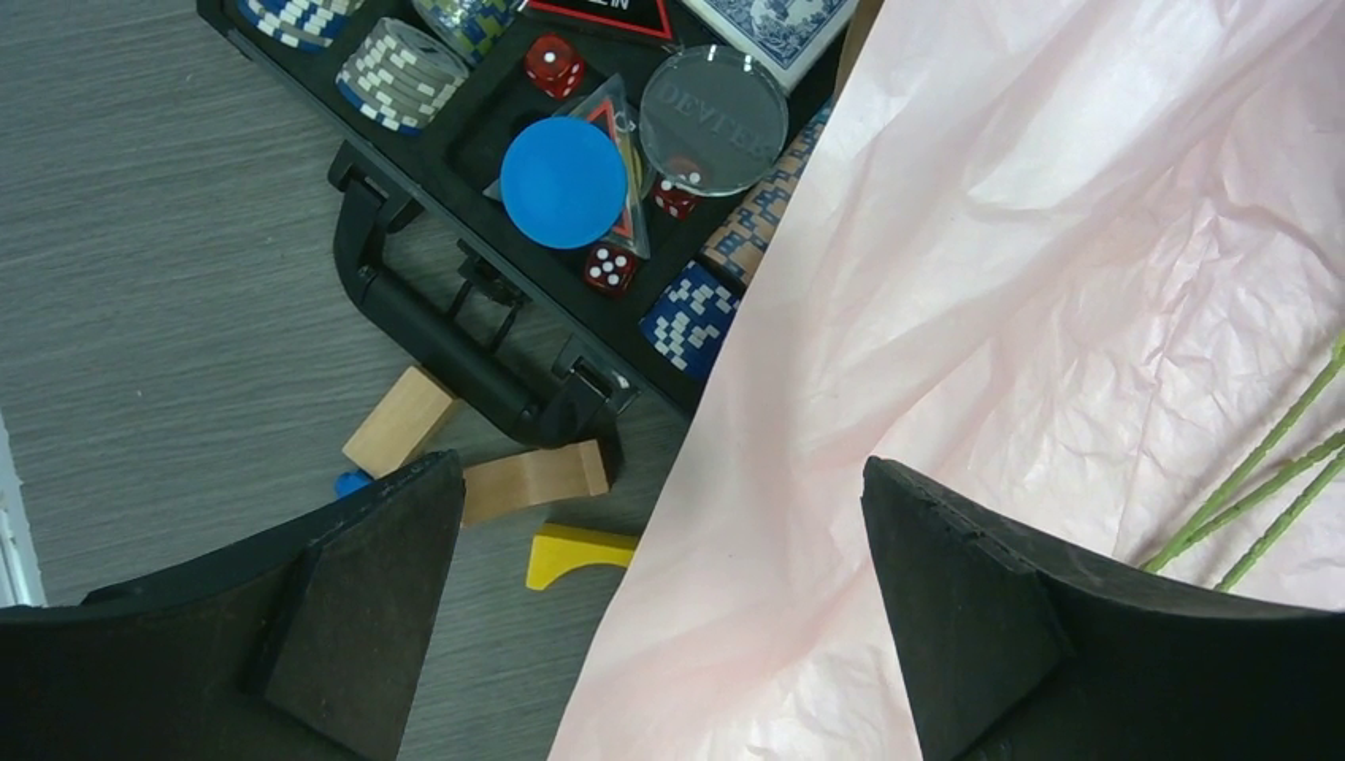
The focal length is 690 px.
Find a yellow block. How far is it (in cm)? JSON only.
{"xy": [567, 547], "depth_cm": 30.6}
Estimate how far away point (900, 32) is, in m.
0.173
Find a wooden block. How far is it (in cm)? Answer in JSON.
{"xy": [417, 405], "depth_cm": 30.2}
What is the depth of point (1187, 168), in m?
0.305
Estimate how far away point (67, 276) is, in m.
0.323
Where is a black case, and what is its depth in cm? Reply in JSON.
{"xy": [398, 175], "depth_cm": 27.0}
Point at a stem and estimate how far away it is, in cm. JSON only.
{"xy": [1333, 468], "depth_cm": 31.4}
